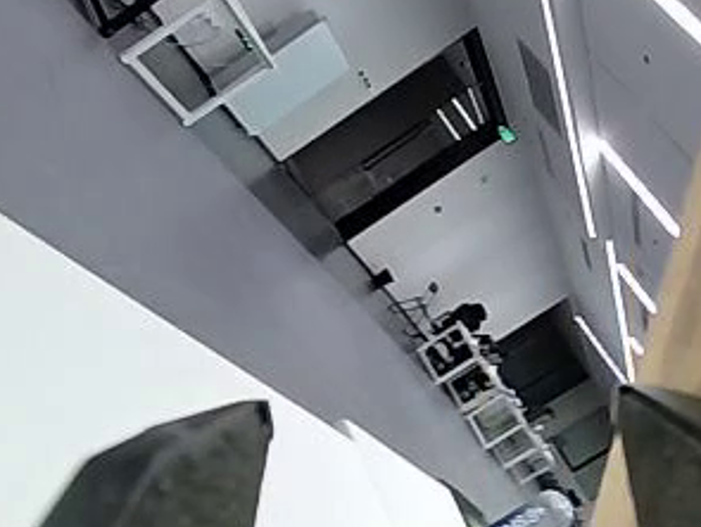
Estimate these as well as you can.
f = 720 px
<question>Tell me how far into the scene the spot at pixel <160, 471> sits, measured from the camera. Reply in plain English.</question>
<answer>By my estimate, the spot at pixel <160, 471> is 0.069 m from the camera.</answer>
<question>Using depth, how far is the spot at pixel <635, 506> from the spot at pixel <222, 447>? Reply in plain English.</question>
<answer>A straight line from the spot at pixel <635, 506> to the spot at pixel <222, 447> would be 0.053 m long.</answer>
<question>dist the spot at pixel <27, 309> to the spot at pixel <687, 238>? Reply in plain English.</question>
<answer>The direct distance between the spot at pixel <27, 309> and the spot at pixel <687, 238> works out to 0.411 m.</answer>
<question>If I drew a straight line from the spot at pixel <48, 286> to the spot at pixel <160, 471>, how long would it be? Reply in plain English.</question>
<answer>The direct distance between the spot at pixel <48, 286> and the spot at pixel <160, 471> works out to 0.442 m.</answer>
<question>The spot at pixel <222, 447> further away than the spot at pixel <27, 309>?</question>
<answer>Nope</answer>
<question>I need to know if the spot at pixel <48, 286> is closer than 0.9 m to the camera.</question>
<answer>Yep</answer>
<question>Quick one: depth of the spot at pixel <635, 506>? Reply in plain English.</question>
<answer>Measured from the camera, the spot at pixel <635, 506> is 0.087 m away.</answer>
